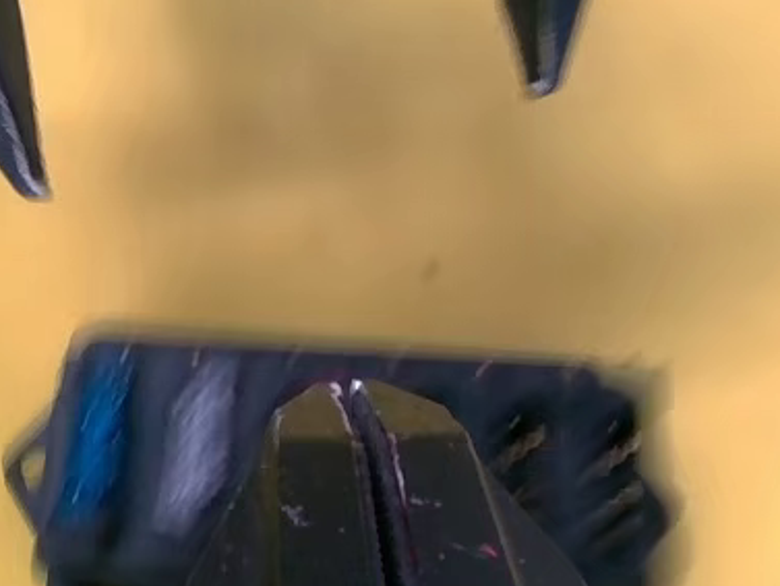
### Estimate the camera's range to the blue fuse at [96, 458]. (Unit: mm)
Roughly 125 mm from the viewpoint.

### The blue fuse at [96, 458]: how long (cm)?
It's about 2.7 cm long.

